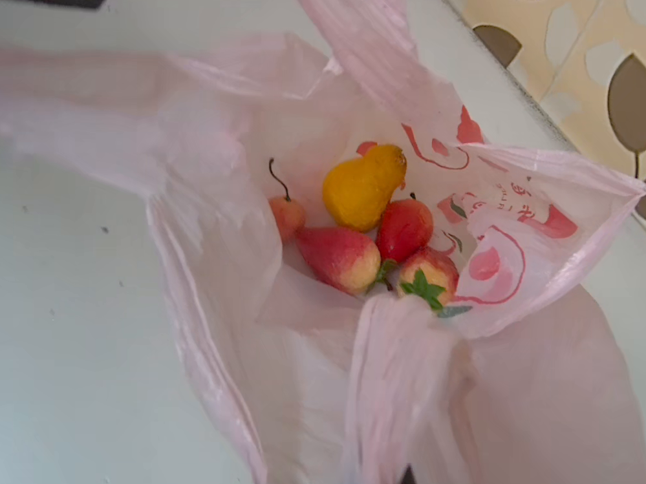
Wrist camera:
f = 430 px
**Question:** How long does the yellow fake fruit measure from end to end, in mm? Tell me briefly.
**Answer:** Somewhere around 77 mm.

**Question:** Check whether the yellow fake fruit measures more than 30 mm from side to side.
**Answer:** Yes

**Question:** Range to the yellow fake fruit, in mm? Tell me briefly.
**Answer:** Roughly 383 mm from the viewpoint.

